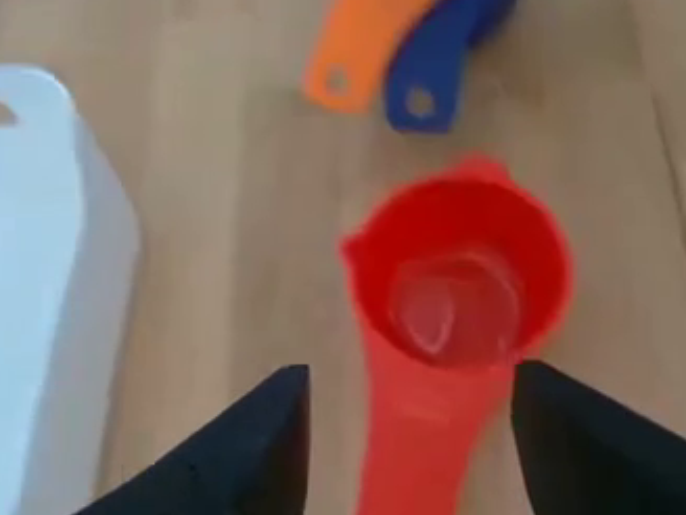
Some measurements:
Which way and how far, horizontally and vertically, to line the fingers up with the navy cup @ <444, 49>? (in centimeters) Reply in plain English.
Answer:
The in-plane displacement between the gripper axis and the navy cup @ <444, 49> amounts to 2.4 cm to the right and 4.8 cm up.
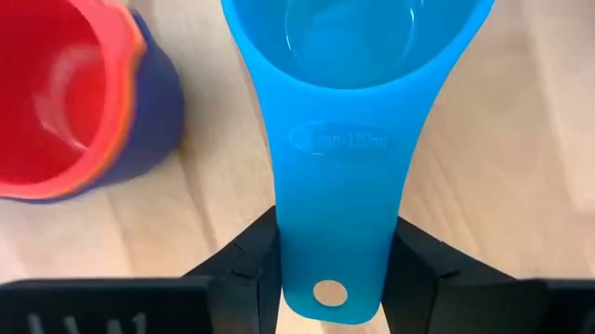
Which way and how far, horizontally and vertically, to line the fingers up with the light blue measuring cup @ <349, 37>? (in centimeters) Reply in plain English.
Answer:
The in-plane displacement between the gripper axis and the light blue measuring cup @ <349, 37> amounts to 0.4 cm to the right and 6.2 cm up.
